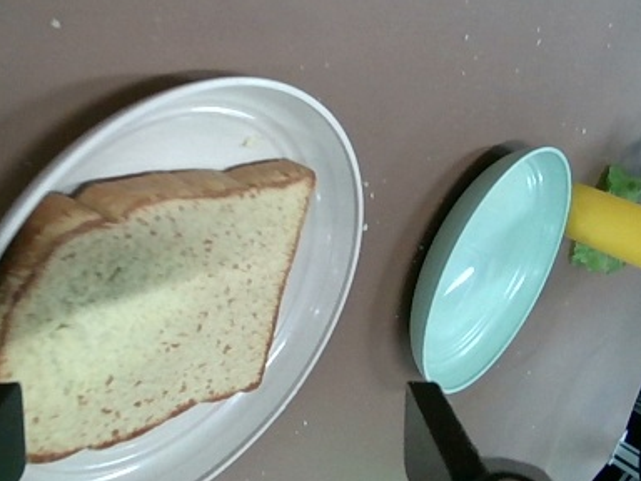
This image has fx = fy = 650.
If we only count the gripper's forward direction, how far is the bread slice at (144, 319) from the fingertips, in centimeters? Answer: Still 8.8 cm.
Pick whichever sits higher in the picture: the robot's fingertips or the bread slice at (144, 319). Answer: In the picture, the bread slice at (144, 319) appears higher than the robot's fingertips.
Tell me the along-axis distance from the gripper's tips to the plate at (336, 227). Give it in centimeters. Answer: I'd say 16.5 cm.
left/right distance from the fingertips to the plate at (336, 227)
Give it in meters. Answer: Roughly 0.050 m to the right.
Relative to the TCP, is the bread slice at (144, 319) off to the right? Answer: no
